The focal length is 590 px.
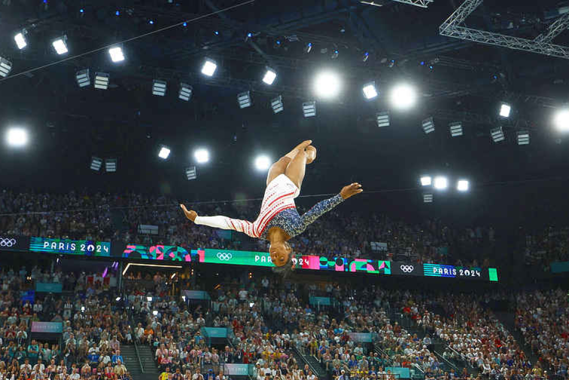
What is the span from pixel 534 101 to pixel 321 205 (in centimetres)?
1801

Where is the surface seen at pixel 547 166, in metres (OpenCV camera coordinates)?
(13.45, -1.19, 29.95)

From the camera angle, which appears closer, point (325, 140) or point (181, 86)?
point (181, 86)

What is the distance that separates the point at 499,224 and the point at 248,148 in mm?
15000

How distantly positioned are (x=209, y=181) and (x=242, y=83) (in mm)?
12453

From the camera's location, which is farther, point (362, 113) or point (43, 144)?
point (43, 144)

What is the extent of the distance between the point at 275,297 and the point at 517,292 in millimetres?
13443

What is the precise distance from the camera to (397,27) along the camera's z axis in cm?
1916

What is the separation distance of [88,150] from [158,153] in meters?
5.50

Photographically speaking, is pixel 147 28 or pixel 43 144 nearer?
pixel 147 28

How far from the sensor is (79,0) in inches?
663

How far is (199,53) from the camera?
1920 cm

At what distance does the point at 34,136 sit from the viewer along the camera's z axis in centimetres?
2625

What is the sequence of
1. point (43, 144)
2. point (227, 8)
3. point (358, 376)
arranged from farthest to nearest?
point (43, 144), point (358, 376), point (227, 8)

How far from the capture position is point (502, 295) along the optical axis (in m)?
30.8

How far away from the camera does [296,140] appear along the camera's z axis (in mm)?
28172

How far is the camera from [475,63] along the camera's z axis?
20.1 meters

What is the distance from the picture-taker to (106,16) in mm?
17578

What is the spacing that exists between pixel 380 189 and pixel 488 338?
10.8 meters

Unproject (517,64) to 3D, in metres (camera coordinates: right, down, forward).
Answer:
(8.43, -4.51, 21.14)

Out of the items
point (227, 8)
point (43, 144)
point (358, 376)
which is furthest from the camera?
point (43, 144)

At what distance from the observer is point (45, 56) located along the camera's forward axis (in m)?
17.9

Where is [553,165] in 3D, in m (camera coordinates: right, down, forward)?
(13.68, -1.26, 29.75)
